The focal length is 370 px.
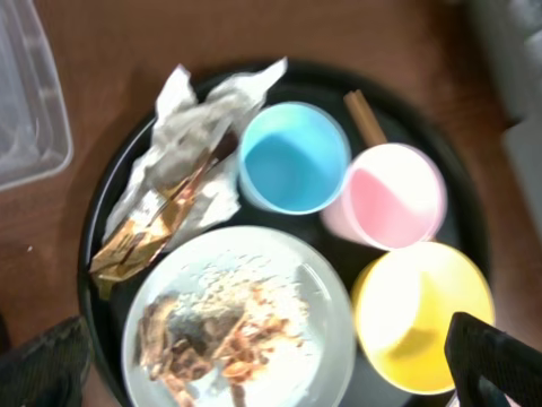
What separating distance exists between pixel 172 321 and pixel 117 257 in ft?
0.225

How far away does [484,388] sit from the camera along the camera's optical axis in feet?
0.269

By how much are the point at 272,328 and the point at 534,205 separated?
0.305 meters

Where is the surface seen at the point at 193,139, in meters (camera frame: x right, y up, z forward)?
(-0.063, 0.052, 0.301)

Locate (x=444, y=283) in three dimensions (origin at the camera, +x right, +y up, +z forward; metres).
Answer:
(0.162, -0.074, 0.341)

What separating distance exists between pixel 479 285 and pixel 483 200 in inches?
4.16

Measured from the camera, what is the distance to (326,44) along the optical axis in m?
0.371

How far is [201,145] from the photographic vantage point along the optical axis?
0.976ft

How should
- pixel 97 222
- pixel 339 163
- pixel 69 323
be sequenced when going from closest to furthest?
pixel 69 323 < pixel 339 163 < pixel 97 222

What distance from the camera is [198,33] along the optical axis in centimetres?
34.7

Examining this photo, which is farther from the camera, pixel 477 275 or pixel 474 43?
pixel 474 43

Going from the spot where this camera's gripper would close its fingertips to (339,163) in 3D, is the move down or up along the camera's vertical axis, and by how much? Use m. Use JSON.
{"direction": "up", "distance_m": 0.063}

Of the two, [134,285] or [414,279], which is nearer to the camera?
[134,285]

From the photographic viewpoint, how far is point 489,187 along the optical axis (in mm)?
385

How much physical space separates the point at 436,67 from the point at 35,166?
0.401 m

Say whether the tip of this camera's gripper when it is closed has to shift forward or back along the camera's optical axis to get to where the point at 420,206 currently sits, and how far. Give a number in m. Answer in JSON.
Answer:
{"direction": "forward", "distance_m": 0.188}

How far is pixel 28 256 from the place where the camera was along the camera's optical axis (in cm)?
29.4

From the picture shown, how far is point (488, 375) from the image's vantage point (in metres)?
0.078

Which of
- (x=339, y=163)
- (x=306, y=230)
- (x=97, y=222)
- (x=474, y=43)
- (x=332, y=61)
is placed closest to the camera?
(x=339, y=163)

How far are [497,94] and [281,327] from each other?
0.343 meters

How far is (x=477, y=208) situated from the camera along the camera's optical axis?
1.184ft

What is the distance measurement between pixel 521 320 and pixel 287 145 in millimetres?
301

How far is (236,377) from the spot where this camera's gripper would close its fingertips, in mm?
230

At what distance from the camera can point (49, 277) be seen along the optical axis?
295 millimetres

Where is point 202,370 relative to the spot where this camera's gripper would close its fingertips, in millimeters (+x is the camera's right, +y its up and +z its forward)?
(-52, -95, 187)

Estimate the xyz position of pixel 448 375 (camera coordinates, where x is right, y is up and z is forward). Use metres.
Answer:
(0.152, -0.147, 0.309)

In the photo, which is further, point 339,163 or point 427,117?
point 427,117
